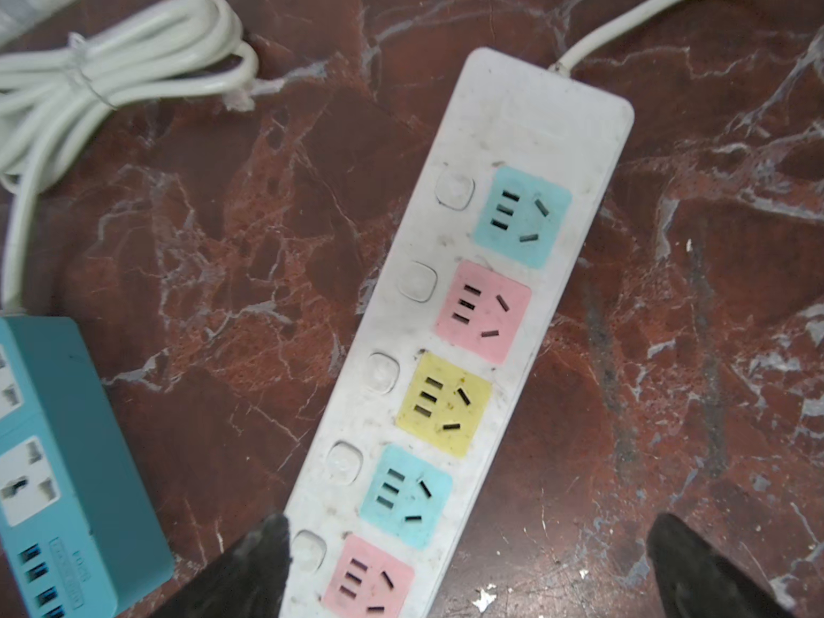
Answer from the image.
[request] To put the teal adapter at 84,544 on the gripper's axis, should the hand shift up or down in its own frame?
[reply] down
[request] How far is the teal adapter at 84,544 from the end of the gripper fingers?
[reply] 0.212 m
